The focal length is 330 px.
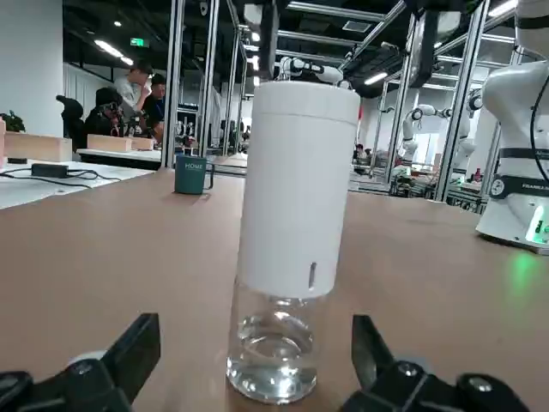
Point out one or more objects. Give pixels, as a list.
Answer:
- clear bottle (274,352)

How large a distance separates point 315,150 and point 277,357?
11.7 cm

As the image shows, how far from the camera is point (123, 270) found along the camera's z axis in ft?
1.178

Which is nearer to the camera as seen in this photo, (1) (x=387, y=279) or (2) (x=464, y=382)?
(2) (x=464, y=382)

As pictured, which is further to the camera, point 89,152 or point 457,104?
point 89,152

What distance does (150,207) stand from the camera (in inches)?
26.50

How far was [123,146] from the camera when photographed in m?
2.167

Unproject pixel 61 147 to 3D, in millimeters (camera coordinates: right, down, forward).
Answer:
(-847, -251, 1303)

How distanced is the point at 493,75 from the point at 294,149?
31.44 inches

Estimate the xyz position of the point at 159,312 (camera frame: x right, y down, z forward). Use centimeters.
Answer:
(-10.0, 8.7, 28.5)

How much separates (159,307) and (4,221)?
34.6cm

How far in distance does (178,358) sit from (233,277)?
0.494ft

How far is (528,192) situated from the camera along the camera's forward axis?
0.694m

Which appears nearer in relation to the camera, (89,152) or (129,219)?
(129,219)

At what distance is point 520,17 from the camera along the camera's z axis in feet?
2.374

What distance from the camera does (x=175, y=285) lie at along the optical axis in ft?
1.110

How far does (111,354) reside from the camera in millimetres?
107

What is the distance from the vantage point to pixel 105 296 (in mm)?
300
